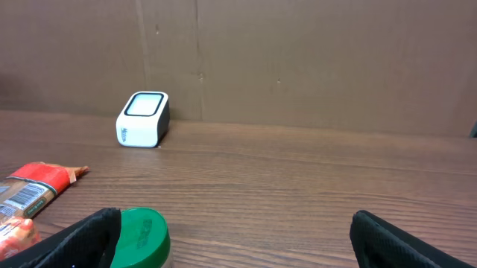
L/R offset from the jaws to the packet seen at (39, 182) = Left 29.7 centimeters.
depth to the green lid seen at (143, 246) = 19.9 centimeters.
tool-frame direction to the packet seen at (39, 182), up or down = Down.
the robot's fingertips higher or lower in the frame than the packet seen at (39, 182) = Lower.
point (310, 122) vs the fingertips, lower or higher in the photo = Higher.
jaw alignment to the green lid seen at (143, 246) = Left 7.7 centimeters / down 9.8 centimeters.
